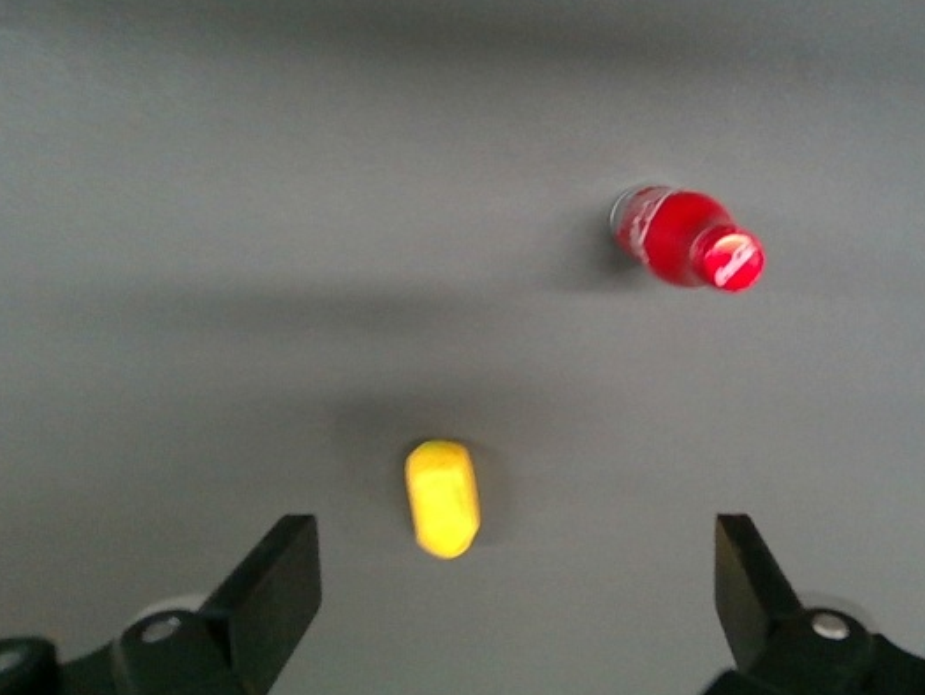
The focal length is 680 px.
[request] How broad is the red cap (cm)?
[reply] 2.9 centimetres.
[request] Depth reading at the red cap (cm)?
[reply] 28.2 centimetres.
